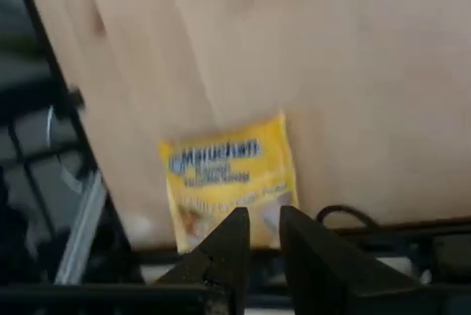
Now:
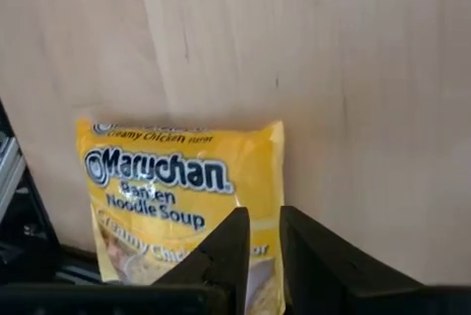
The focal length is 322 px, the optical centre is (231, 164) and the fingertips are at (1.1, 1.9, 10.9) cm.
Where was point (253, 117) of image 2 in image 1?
[266, 117]
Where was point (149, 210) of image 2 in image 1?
[214, 180]
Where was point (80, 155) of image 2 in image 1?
[165, 160]
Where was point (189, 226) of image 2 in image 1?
[240, 182]
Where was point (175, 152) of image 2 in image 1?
[227, 140]
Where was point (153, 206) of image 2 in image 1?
[216, 177]
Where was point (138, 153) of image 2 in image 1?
[205, 147]
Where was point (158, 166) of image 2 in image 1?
[219, 151]
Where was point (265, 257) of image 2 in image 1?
[285, 190]
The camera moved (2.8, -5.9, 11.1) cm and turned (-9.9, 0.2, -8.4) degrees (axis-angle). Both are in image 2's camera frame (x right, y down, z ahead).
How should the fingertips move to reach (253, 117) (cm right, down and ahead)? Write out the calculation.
In image 1: (266, 117)
Lens distortion: small
Without the rotation = (266, 117) rotated by (9.9, -0.2, 8.4) degrees = (277, 64)
Shift in y = 64 - 117 = -53 px
Pixels from centre = 64 - 164 = -100 px
Depth = (focal length × move down - pixels from centre × move ahead) / shift = (322 × (-5.9) - (-100) × 11.1) / (-53) = (-1899.8 - (-1110)) / (-53) = -789.8 / (-53) = 14.9 cm
Right of the camera = (x - centre x) × depth / focal length = (253 - 231) × 14.9 / 322 = 1.0 cm
Down from the camera = (y - centre y) × depth / focal length = (117 - 164) × 14.9 / 322 = -2.2 cm
Offset = (right, down, depth) - fingertips = (1.0, -2.2, 14.9) - (1.1, 1.9, 10.9) = (-0.1, -4.1, 4.0) cm
Between the fingers? no
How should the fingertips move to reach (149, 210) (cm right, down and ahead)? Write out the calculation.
In image 1: (214, 180)
Lens distortion: small
Without the rotation = (214, 180) rotated by (9.9, -0.2, 8.4) degrees = (215, 122)
Shift in y = 122 - 210 = -88 px
Pixels from centre = 122 - 164 = -42 px
Depth = (focal length × move down - pixels from centre × move ahead) / shift = (322 × (-5.9) - (-42) × 11.1) / (-88) = (-1899.8 - (-466.2)) / (-88) = -1433.6 / (-88) = 16.3 cm
Right of the camera = (x - centre x) × depth / focal length = (149 - 231) × 16.3 / 322 = -4.2 cm
Down from the camera = (y - centre y) × depth / focal length = (210 - 164) × 16.3 / 322 = 2.3 cm
Offset = (right, down, depth) - fingertips = (-4.2, 2.3, 16.3) - (1.1, 1.9, 10.9) = (-5.3, 0.4, 5.4) cm
Between the fingers? no
